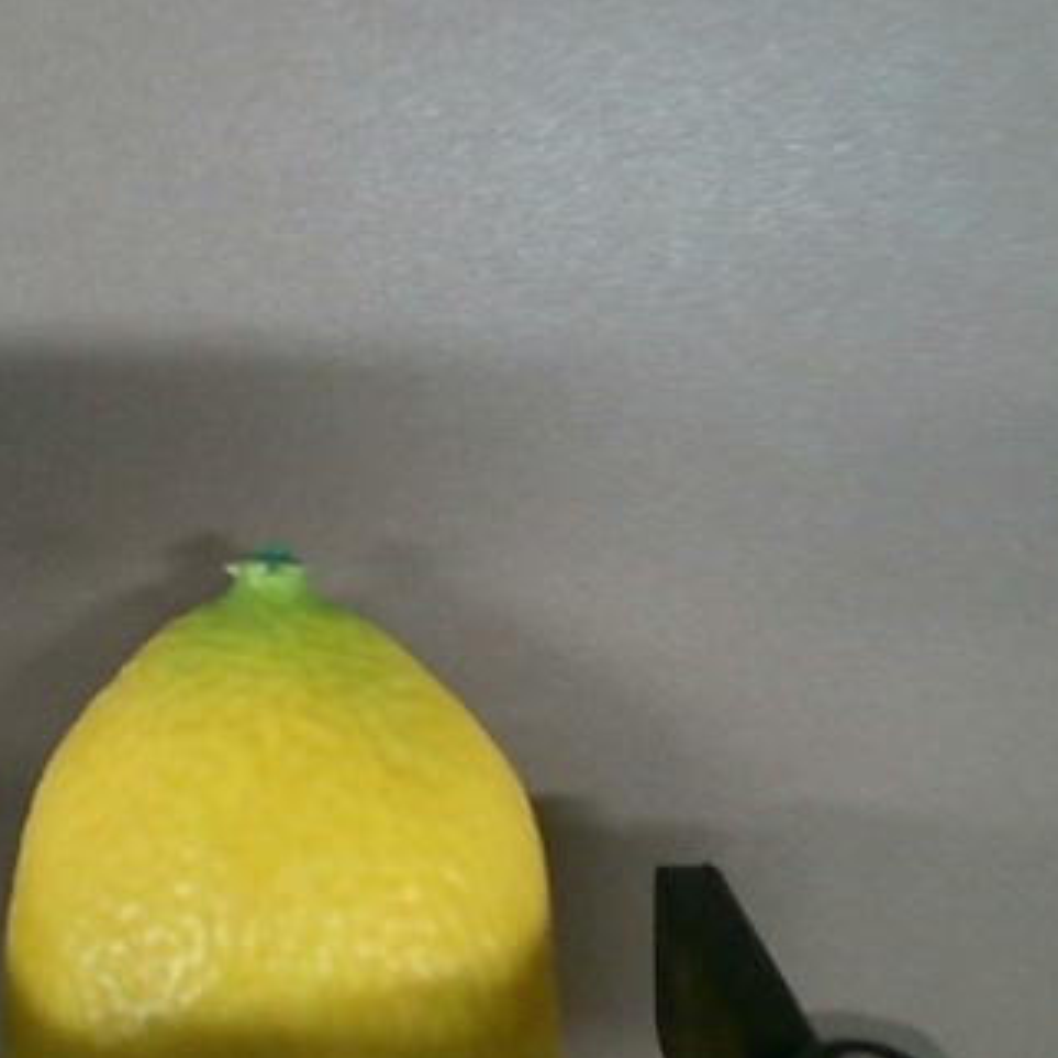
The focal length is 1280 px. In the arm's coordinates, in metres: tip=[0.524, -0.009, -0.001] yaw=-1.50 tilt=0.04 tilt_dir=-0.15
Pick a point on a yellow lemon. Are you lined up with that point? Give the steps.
Yellow lemon: at (281, 898)
Where the gripper would land: (283, 888)
Offset right in the image ≈ 0.002 m
Offset up in the image ≈ 0.021 m
Image right, in the arm's axes = (cos(yaw), sin(yaw)) = (cos(-1.50), sin(-1.50)) = (0.071, -0.997)
Image up, in the arm's axes = (-sin(yaw), cos(yaw)) = (0.997, 0.071)
Move = offset right · image right + offset up · image up = 0.002 · (0.071, -0.997) + 0.021 · (0.997, 0.071) = (0.021, -0.001) m
New position = tip + move = (0.524, -0.009) + (0.021, -0.001) = (0.545, -0.010) m
Distance to move = √(0.021² + (-0.001)²) = 0.021 m
Lined up (within 0.02 m)? 0.021 ≥ 0.02, so no
